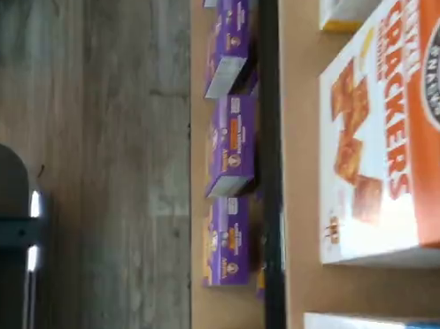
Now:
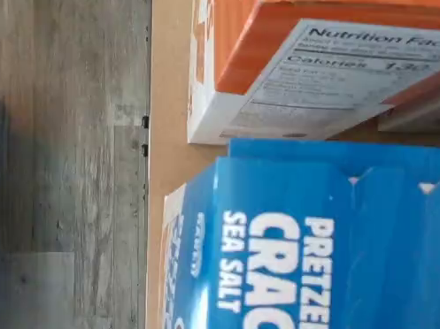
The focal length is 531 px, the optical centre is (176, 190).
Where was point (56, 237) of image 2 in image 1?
[101, 326]
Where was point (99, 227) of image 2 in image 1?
[143, 316]
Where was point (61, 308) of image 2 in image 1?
out of view
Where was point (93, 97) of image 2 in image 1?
[137, 190]
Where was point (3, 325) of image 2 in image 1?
out of view
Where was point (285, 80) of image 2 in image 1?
out of view
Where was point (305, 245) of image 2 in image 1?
out of view
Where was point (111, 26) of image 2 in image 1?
[154, 124]
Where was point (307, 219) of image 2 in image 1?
out of view
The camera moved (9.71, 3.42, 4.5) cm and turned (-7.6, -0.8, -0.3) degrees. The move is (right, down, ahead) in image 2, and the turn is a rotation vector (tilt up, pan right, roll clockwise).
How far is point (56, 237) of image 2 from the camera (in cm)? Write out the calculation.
In image 1: (101, 326)
Lens distortion: small
With the camera's turn undone = (101, 326) rotated by (7.6, 0.8, 0.3) degrees = (110, 252)
Parallax in x = 110 − 56 = 54 px
Pixels from centre = 110 − 176 = -66 px
Depth = (focal length × move right − pixels from centre × move ahead) / parallax = (531 × 9.71 − (-66) × 4.5) / 54 = (5156.01 − (-297)) / 54 = 5453.01 / 54 = 101.0 cm
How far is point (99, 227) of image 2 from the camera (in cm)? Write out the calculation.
In image 1: (143, 316)
Lens distortion: small
With the camera's turn undone = (143, 316) rotated by (7.6, 0.8, 0.3) degrees = (151, 243)
Parallax in x = 151 − 99 = 52 px
Pixels from centre = 151 − 176 = -25 px
Depth = (focal length × move right − pixels from centre × move ahead) / parallax = (531 × 9.71 − (-25) × 4.5) / 52 = (5156.01 − (-112.5)) / 52 = 5268.51 / 52 = 101.3 cm
